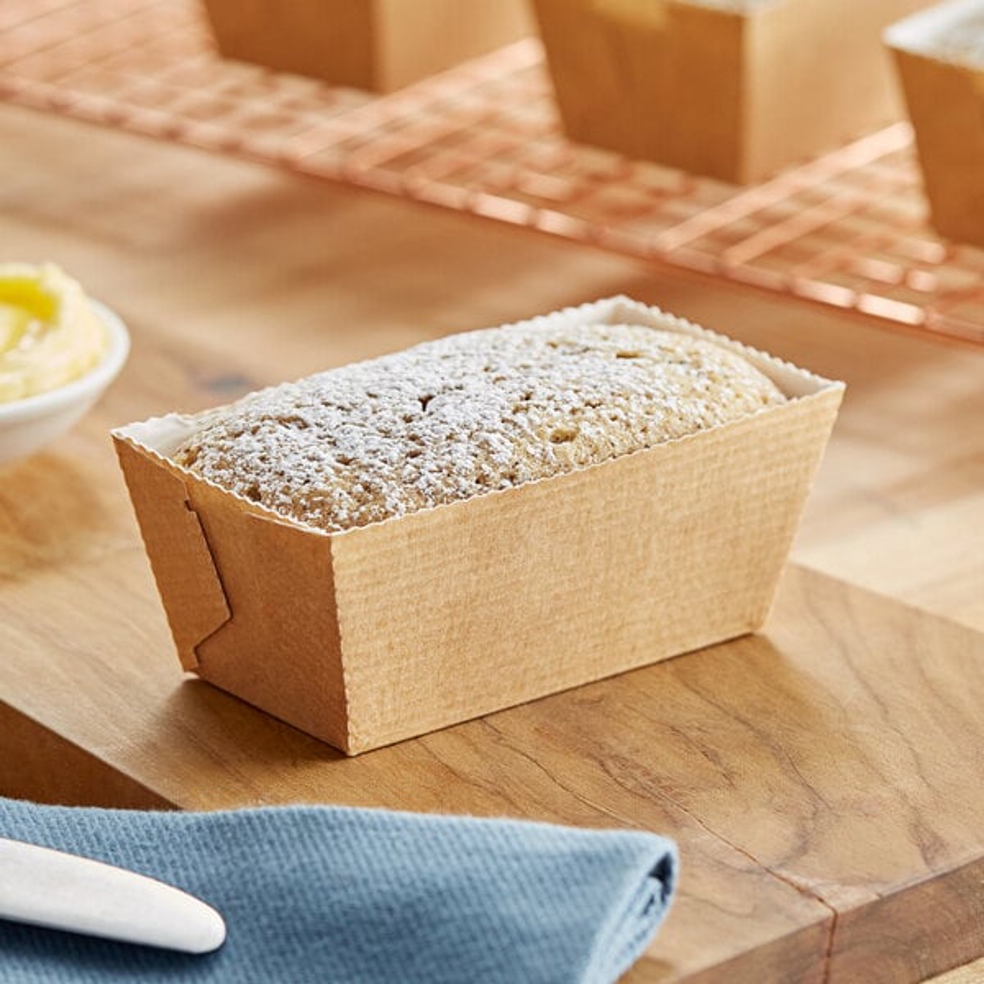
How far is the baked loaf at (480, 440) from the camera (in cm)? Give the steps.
Edge pixels: (207, 482), (733, 348)
Real size ≈ 10.1 cm
Apparent size = √((733 − 207)² + (482 − 348)²) = 543 px
Focal length ≈ 4410 px
Distance from the camera = focal length × real size / apparent size = 4410 × 10.1 / 543 = 82.0 cm
